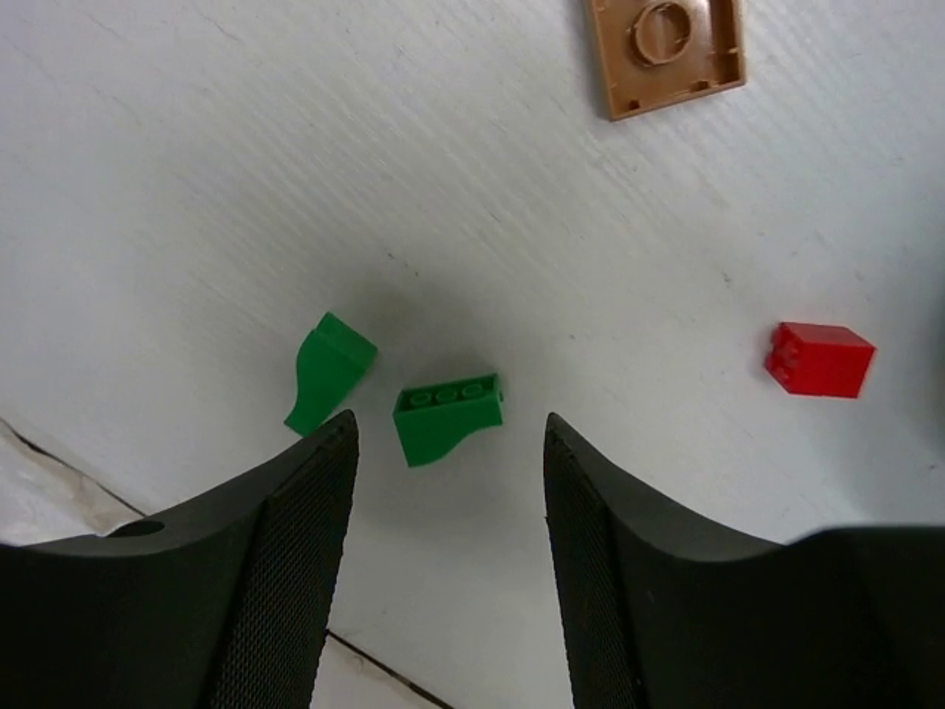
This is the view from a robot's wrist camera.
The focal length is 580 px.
Could you tell me the width of the green lego at <434, 417>? 0.7 inches.
what length is the green lego at <434, 417> 1.2 inches.
what is distance of the green lego at <434, 417> to the camera 6.7 inches.
